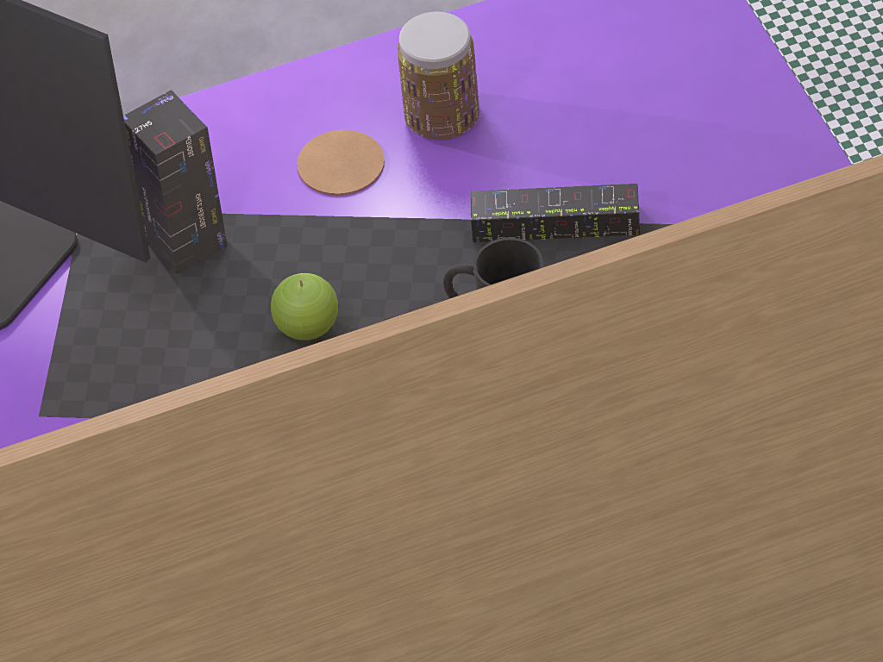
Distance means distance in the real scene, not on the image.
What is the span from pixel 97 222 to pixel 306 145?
362 millimetres

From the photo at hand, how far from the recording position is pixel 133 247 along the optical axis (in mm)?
3894

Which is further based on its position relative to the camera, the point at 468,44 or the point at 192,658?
the point at 468,44

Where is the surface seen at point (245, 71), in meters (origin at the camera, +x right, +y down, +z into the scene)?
(-0.243, -0.322, 4.537)

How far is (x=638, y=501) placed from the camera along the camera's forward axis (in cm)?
367.1

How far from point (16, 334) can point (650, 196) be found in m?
0.72

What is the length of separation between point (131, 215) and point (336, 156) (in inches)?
14.96

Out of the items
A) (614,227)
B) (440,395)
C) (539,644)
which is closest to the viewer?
(440,395)

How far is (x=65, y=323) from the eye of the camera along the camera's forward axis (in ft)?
13.21

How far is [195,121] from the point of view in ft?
12.95

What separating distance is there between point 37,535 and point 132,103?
123.1cm

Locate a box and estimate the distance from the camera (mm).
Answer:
[175,181], 3963 mm

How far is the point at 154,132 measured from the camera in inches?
155.10

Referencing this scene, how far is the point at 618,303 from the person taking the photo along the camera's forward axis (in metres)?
3.44

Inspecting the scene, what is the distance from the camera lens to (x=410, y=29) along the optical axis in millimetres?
4106

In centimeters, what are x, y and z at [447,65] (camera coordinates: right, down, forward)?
(0.7, -29.5, 408.2)

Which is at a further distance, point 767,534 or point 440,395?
point 767,534

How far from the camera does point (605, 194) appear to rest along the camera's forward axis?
13.280ft
